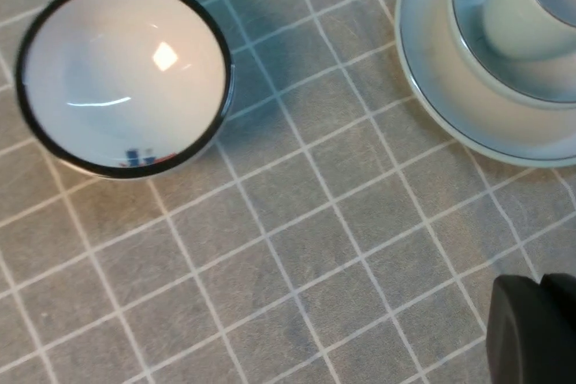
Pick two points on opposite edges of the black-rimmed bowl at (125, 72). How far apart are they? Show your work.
Actual size ≈ 11.1 cm
Edges: (14, 77), (231, 77)
Size in pixels = 231 - 14 = 217 px
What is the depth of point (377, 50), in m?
0.354
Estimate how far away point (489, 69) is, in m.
0.320
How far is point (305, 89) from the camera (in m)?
0.343
